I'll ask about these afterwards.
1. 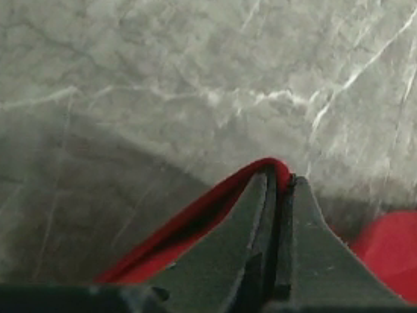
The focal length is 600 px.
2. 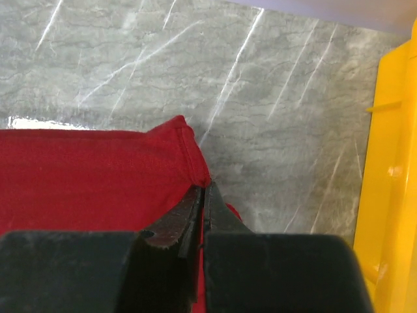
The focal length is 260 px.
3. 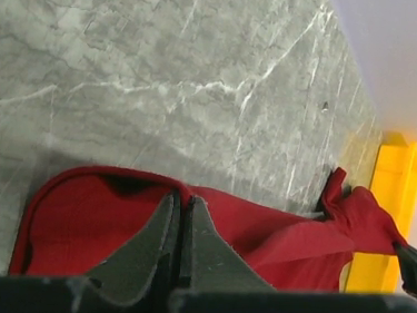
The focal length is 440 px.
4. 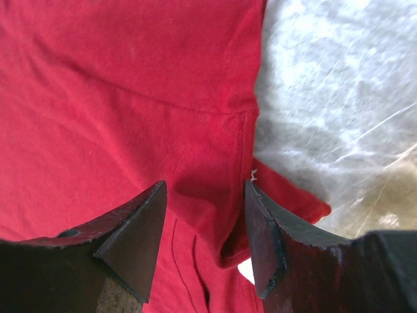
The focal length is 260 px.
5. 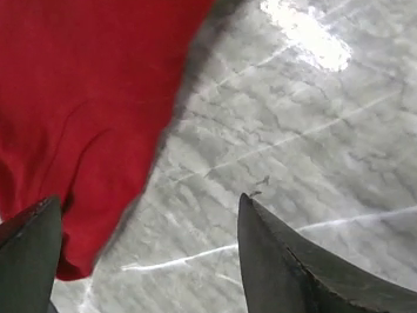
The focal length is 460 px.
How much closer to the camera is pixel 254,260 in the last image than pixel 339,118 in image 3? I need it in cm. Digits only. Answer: 42.9
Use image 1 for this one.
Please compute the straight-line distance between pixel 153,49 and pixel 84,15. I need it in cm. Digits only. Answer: 3.4
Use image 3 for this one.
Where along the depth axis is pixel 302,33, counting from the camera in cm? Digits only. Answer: 39.4
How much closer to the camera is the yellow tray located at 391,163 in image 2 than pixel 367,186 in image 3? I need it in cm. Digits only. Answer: 61.2
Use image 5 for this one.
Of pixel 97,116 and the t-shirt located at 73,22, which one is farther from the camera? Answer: pixel 97,116
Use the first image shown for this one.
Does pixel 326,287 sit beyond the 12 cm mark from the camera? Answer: no
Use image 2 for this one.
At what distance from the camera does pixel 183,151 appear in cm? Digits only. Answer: 20.4
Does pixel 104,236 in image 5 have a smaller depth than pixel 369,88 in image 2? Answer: no
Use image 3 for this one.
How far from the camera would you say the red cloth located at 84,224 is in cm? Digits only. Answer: 19.9
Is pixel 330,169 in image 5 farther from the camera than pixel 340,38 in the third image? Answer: no
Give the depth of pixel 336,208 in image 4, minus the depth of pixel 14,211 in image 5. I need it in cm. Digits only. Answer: -13.3
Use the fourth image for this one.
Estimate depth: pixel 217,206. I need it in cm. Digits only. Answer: 15.8
